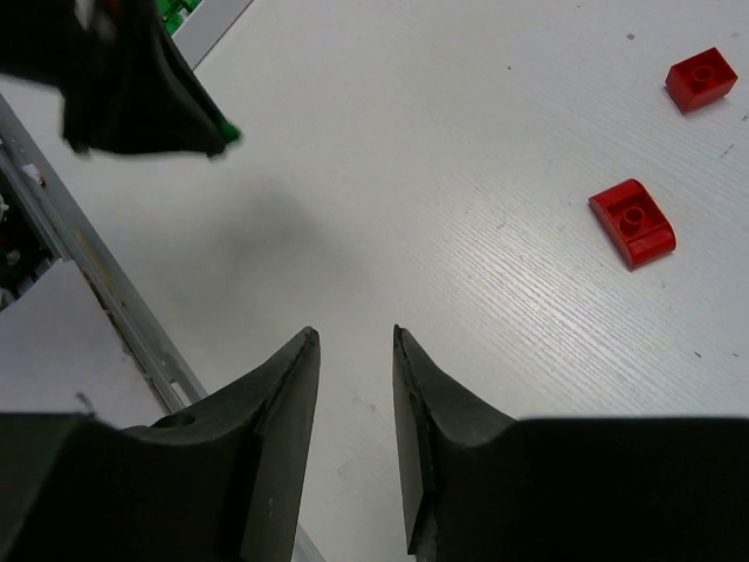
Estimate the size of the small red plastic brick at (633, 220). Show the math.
True size ~ 6.0 cm
Endpoints: (612, 187), (657, 258)
Size in the image = sqrt((657 - 612)**2 + (258 - 187)**2) = 84 px
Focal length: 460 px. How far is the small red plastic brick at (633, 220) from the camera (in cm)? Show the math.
Depth = focal length * true size / size in the image = 460 * 6.0 / 84 = 32.9 cm
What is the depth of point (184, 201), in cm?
48.9
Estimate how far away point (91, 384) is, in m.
0.457
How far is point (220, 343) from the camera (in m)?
0.429
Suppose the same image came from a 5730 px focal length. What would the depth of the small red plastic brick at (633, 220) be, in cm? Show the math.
Depth = focal length * true size / size in the image = 5730 * 6.0 / 84 = 409.3 cm
